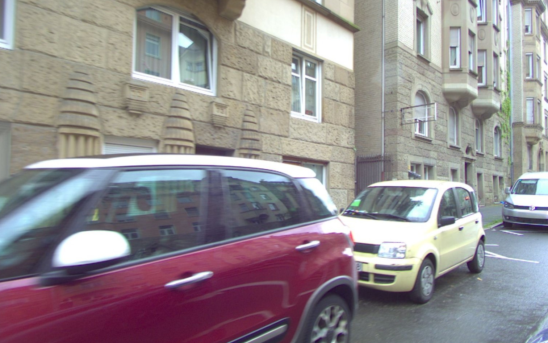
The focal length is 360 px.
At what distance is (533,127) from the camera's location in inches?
1128

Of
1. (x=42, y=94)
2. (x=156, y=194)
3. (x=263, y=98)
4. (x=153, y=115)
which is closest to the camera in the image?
(x=156, y=194)

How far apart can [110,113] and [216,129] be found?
2.31 metres

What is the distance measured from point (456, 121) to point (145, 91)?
1656 cm

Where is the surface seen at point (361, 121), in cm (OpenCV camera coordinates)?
(349, -193, 1500)

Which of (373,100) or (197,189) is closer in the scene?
(197,189)

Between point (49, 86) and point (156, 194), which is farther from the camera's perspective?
point (49, 86)

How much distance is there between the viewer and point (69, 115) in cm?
543

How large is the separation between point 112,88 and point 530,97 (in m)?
31.7

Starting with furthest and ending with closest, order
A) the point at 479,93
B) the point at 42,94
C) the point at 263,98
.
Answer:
the point at 479,93
the point at 263,98
the point at 42,94

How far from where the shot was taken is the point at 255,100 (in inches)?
338

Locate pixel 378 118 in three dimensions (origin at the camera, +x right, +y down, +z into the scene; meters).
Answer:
(4.02, -1.96, 14.44)

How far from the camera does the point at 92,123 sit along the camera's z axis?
5.63 meters

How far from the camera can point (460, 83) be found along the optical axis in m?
17.1

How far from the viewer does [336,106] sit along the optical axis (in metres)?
11.0

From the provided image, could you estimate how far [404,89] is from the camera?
1418 centimetres

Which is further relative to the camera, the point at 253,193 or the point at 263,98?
the point at 263,98

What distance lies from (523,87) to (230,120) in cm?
2813

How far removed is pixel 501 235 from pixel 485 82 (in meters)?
12.2

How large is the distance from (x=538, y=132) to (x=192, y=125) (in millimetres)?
30172

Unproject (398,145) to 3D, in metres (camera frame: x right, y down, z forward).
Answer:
(4.61, -0.92, 14.00)

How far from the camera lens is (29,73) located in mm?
5141

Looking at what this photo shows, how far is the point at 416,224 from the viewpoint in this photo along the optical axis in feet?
16.0
